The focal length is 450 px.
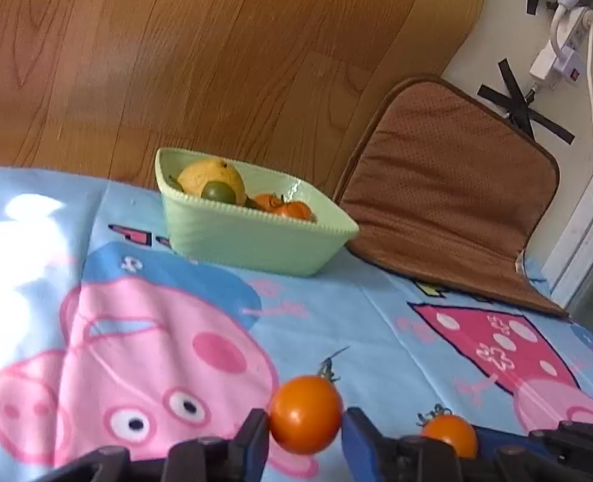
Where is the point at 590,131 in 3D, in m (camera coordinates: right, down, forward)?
(0.517, -0.218, 0.665)

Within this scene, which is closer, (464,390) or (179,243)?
(464,390)

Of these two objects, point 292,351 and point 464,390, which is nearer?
point 292,351

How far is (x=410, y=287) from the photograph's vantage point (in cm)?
45.7

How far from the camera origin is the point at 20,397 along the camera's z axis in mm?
168

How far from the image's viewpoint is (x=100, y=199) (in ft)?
1.29

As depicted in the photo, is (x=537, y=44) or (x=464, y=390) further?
(x=537, y=44)

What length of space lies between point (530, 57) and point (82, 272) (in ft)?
2.09

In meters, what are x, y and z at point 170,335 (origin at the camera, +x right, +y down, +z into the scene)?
(-0.074, 0.053, 0.250)

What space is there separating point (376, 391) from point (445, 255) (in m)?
0.38

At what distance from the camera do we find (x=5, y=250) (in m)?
0.26

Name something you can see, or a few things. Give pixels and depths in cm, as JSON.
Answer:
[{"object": "orange tomato", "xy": [305, 414], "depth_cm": 13.9}]

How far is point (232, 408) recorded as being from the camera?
21.6 cm

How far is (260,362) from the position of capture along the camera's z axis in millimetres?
259

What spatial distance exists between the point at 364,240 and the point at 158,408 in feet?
1.23

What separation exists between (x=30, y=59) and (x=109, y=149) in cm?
14.9

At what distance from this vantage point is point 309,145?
557 millimetres

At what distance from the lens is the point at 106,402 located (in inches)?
7.43
